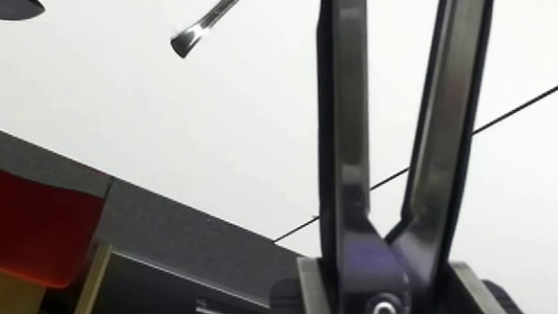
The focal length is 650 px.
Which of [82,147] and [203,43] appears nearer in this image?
[203,43]

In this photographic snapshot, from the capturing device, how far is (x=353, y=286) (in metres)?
0.154

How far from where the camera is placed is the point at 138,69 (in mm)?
697

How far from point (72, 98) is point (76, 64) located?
8.0 centimetres

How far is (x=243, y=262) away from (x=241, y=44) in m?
2.988

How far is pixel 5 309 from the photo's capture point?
411.1 centimetres

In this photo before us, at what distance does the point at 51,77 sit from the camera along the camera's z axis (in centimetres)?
75.6

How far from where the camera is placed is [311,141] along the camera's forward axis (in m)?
0.747

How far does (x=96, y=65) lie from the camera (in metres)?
0.712

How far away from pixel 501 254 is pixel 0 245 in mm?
1275

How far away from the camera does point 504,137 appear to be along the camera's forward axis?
0.654 meters

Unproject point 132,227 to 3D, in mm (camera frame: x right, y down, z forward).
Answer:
(-780, 375, 3435)

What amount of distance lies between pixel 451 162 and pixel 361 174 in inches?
0.83

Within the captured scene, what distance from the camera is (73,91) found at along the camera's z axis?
0.771 m

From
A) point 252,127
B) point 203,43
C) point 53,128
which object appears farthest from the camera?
point 53,128

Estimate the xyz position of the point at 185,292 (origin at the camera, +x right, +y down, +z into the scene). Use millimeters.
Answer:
(-615, 892, 4223)

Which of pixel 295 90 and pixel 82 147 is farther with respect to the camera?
pixel 82 147

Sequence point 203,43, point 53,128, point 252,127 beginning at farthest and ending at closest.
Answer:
1. point 53,128
2. point 252,127
3. point 203,43

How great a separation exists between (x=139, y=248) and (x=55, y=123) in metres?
2.951

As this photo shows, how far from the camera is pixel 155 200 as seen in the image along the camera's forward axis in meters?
3.046

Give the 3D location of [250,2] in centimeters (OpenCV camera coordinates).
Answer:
(-2.4, -12.8, 56.7)

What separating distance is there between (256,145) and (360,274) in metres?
0.633
